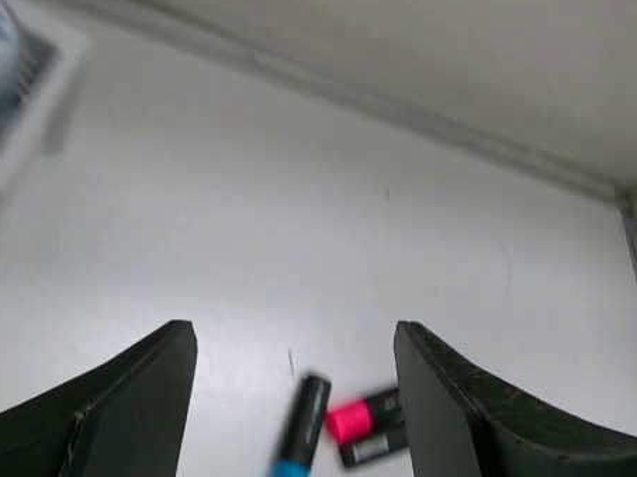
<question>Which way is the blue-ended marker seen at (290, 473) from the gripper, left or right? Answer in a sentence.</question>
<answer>To reach the blue-ended marker seen at (290, 473), the hand has to go left.</answer>
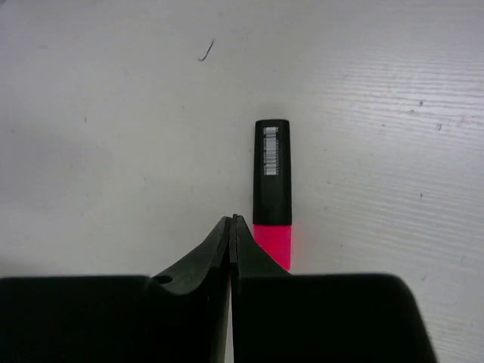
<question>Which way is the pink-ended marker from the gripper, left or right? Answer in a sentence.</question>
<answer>To reach the pink-ended marker, the hand has to go right.</answer>
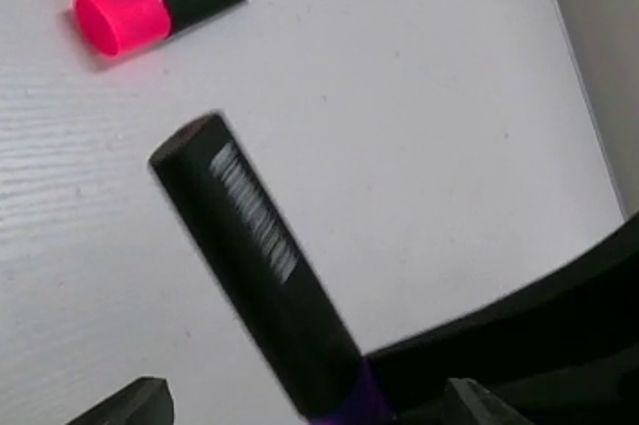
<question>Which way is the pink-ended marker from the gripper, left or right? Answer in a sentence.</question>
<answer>To reach the pink-ended marker, the hand has to go left.</answer>
